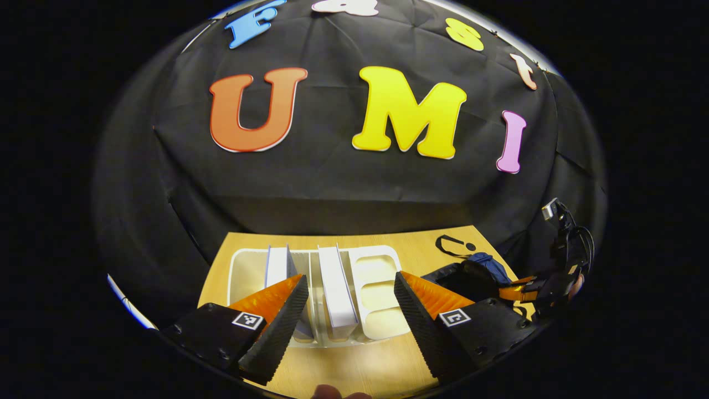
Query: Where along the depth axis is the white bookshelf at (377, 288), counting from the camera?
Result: Around 0.276 meters.
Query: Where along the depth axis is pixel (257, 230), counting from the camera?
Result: Around 0.562 meters.
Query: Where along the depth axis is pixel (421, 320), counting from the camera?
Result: Around 0.075 meters.
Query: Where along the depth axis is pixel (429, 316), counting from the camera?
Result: Around 0.073 meters.
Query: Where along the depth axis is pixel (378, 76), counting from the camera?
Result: Around 0.332 meters.
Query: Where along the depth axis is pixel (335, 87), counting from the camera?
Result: Around 0.345 meters.
